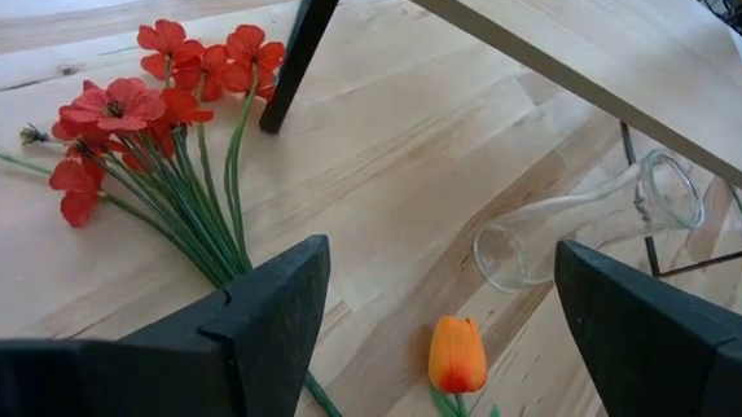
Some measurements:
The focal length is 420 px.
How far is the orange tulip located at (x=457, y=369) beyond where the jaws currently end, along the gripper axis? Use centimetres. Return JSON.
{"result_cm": 9.8}

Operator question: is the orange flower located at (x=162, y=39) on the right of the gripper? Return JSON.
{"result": false}

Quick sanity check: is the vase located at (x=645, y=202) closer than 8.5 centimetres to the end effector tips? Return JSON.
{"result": false}

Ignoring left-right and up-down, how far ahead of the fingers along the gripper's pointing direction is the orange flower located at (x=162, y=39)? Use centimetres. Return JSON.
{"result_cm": 16.5}

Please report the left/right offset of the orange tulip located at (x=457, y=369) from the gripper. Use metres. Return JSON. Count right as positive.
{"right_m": 0.017}

